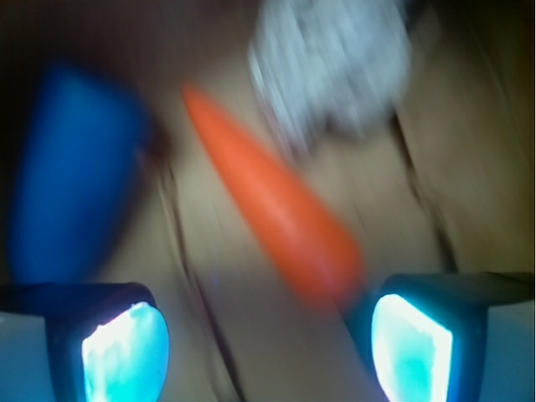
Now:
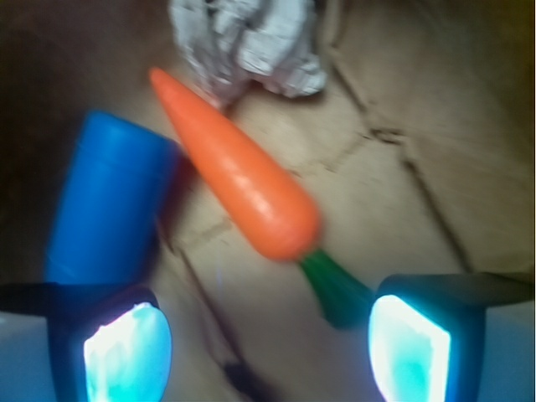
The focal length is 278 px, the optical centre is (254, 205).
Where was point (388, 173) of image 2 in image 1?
[416, 232]
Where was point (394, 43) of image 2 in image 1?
[457, 102]
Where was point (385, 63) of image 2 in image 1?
[444, 121]
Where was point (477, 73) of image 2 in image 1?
[525, 153]
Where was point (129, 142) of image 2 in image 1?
moved
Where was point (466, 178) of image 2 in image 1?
[486, 254]
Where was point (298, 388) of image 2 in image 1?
out of view
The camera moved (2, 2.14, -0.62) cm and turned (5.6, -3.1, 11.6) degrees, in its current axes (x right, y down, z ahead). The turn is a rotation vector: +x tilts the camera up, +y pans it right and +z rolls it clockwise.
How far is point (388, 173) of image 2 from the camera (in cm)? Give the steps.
Match in image 1: (416, 232)
Lens distortion: small
Corrected for the turn = (416, 232) rotated by (-5.6, 3.1, -11.6) degrees = (443, 225)
Parallax in x = 443 - 388 = 55 px
Pixels from centre = 443 - 254 = 189 px
Depth = (focal length * move right - pixels from centre * move ahead) / parallax = (278 * 2 - 189 * (-0.62)) / 55 = (556 - (-117.18)) / 55 = 673.18 / 55 = 12.2 cm
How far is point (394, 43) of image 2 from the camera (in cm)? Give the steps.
Match in image 1: (457, 102)
Lens distortion: too large to triangulate
Depth: about 11.4 cm
